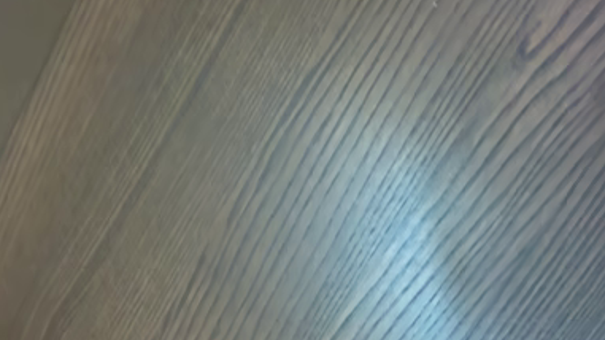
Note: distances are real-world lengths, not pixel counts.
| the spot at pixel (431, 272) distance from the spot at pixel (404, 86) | 12.7 centimetres |
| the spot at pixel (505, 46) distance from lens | 34.3 centimetres |
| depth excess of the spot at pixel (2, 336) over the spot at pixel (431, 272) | 13.3 centimetres |
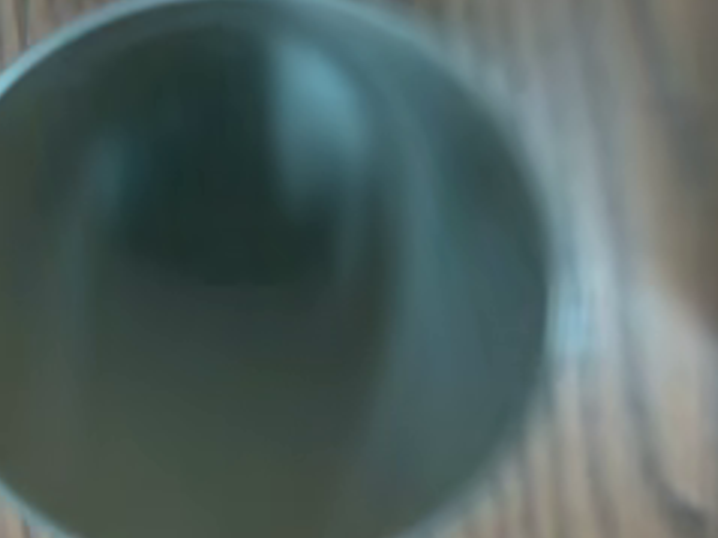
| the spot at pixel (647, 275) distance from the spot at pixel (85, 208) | 11.5 centimetres |
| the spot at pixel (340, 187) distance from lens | 19.3 centimetres |
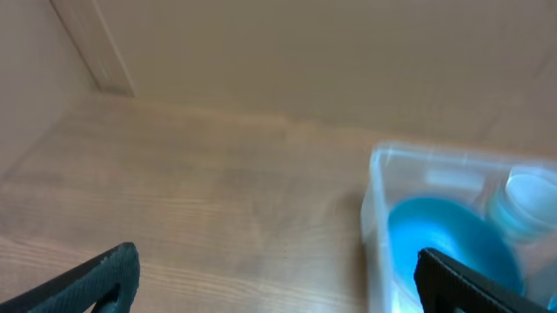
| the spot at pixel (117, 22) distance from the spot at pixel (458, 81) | 67.2 centimetres |
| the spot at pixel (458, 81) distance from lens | 53.1 centimetres |
